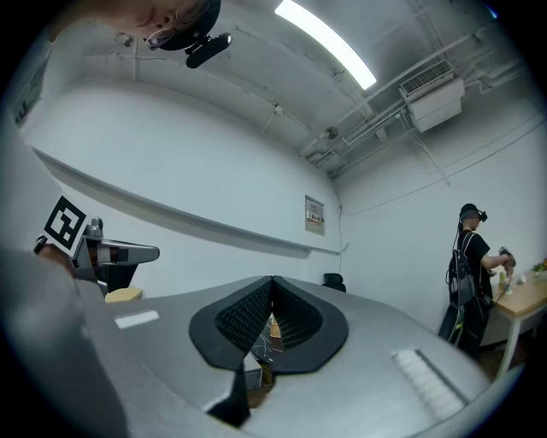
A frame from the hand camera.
For the point at (255, 239) versus the point at (161, 283), closer to the camera is the point at (161, 283).
For the point at (255, 147) versus the point at (166, 263), closer to the camera is the point at (166, 263).
The real-world distance between the point at (259, 103) and the point at (166, 263) is approximately 2.1 meters.
The point at (388, 257) appears at a camera distance of 1.3 meters.
